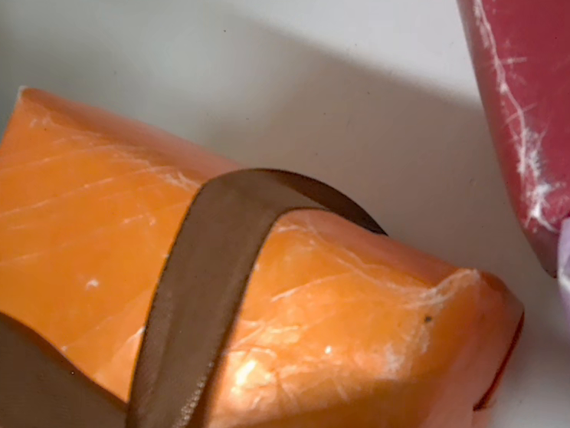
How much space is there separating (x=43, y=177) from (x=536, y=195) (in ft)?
0.392

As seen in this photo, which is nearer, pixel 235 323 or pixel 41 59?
pixel 235 323

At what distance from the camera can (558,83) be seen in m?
0.091

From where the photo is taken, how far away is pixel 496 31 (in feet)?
0.329

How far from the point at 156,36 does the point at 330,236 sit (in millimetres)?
180

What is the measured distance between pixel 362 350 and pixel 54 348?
0.248ft

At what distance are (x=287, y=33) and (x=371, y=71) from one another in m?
0.042

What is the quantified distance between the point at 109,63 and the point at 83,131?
0.445 ft

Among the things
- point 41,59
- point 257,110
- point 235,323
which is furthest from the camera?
point 41,59

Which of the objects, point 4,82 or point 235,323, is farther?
point 4,82

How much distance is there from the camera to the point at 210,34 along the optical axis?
0.247 meters

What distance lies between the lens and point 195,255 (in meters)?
0.123

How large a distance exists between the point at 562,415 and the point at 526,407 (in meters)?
0.012

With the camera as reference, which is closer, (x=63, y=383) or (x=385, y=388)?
(x=385, y=388)

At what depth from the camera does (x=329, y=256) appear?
108 millimetres

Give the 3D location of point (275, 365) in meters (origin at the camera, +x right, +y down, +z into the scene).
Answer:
(-0.001, 0.029, 0.109)

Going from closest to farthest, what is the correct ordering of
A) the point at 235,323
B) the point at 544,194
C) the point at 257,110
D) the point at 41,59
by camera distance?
the point at 544,194
the point at 235,323
the point at 257,110
the point at 41,59

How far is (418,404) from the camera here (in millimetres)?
97

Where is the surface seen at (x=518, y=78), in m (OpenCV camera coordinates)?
(0.046, -0.026, 0.096)

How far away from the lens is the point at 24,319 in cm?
14.6

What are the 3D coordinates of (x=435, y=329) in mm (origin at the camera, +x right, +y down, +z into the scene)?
(29, 21, 97)

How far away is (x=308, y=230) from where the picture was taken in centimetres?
11.3

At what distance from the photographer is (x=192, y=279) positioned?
0.399ft
